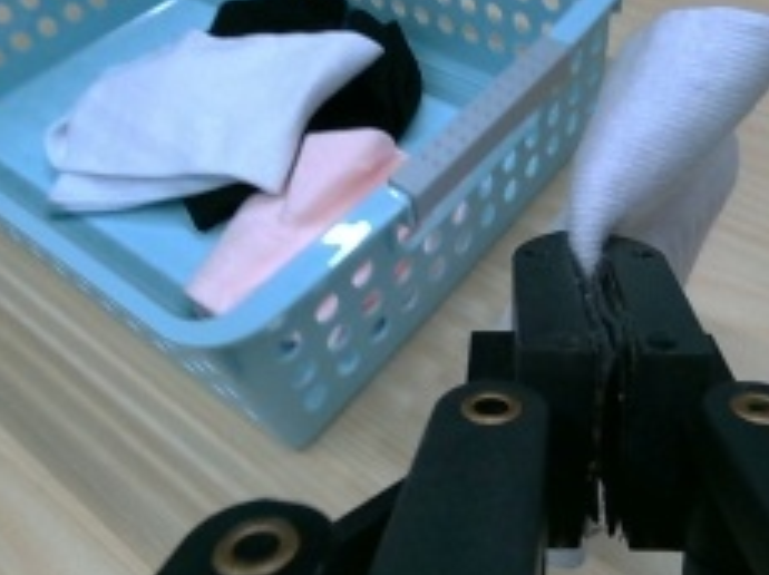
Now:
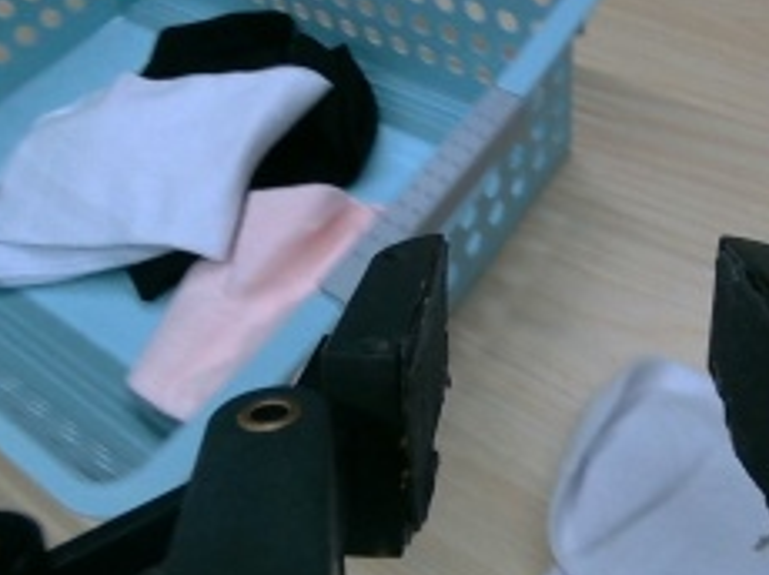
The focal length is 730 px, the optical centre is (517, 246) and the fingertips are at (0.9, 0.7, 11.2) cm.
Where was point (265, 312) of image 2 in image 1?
[315, 239]
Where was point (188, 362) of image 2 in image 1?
[243, 277]
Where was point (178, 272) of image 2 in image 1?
[234, 205]
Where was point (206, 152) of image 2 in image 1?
[269, 97]
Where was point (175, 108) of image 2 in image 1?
[241, 60]
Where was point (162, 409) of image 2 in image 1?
[217, 314]
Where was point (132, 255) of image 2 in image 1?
[193, 186]
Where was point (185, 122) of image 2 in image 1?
[249, 72]
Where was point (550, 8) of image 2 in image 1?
out of view
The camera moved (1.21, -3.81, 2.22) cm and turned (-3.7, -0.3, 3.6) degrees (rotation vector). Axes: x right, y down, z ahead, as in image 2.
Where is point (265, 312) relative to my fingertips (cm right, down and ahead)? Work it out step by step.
In image 1: (315, 239)
Lens distortion: small
Without the rotation = (315, 239) rotated by (3.7, 0.3, -3.6) degrees = (317, 204)
Shift in y = 204 − 312 = -108 px
Pixels from centre = 204 − 246 = -42 px
Depth = (focal length × move down − pixels from centre × move ahead) / shift = (730 × (-3.81) − (-42) × 2.22) / (-108) = (-2781.3 − (-93.24)) / (-108) = -2688.06 / (-108) = 24.9 cm
Right of the camera = (x − centre x) × depth / focal length = (265 − 517) × 24.9 / 730 = -8.6 cm
Down from the camera = (y − centre y) × depth / focal length = (312 − 246) × 24.9 / 730 = 2.3 cm
Offset = (right, down, depth) − fingertips = (-8.6, 2.3, 24.9) − (0.9, 0.7, 11.2) = (-9.5, 1.6, 13.7) cm
If I closed now, would that point be between the fingertips? no
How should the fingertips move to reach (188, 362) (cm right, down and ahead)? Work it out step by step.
In image 1: (243, 277)
Lens distortion: small
Without the rotation = (243, 277) rotated by (3.7, 0.3, -3.6) degrees = (249, 247)
Shift in y = 247 − 362 = -115 px
Pixels from centre = 247 − 246 = 1 px
Depth = (focal length × move down − pixels from centre × move ahead) / shift = (730 × (-3.81) − 1 × 2.22) / (-115) = (-2781.3 − 2.22) / (-115) = -2783.52 / (-115) = 24.2 cm
Right of the camera = (x − centre x) × depth / focal length = (188 − 517) × 24.2 / 730 = -10.9 cm
Down from the camera = (y − centre y) × depth / focal length = (362 − 246) × 24.2 / 730 = 3.8 cm
Offset = (right, down, depth) − fingertips = (-10.9, 3.8, 24.2) − (0.9, 0.7, 11.2) = (-11.8, 3.1, 13.0) cm
If I closed now, would that point be between the fingertips? no
